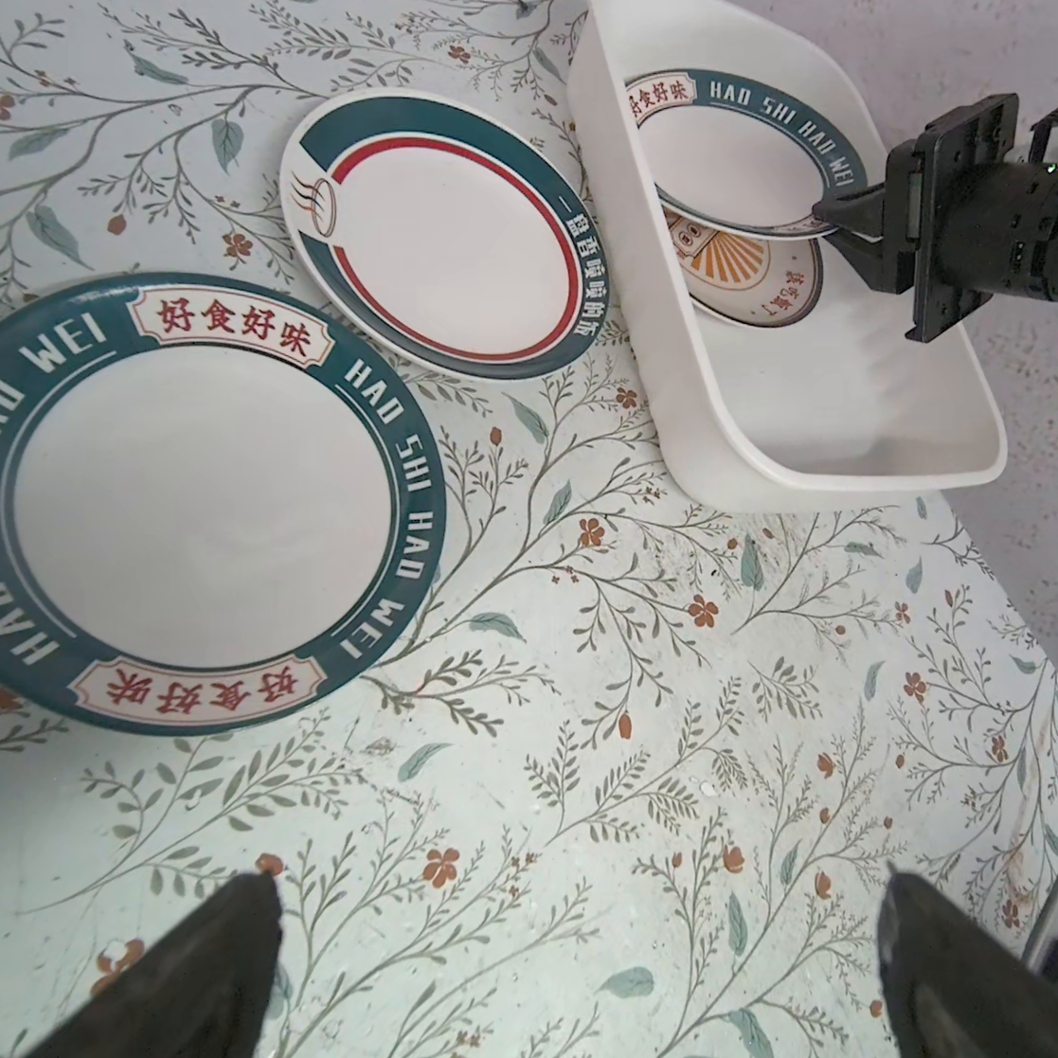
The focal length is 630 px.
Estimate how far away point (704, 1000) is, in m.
0.283
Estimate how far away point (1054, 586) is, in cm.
52.4
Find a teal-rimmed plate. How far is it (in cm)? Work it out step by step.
Location: (171, 489)
Edge pixels: (171, 274), (171, 733)
Apparent size = 733 - 274 = 459 px
Actual size ≈ 18.2 cm
Distance = focal length · actual size / apparent size = 630 · 18.2 / 459 = 25.0 cm
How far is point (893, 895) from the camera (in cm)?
9.4
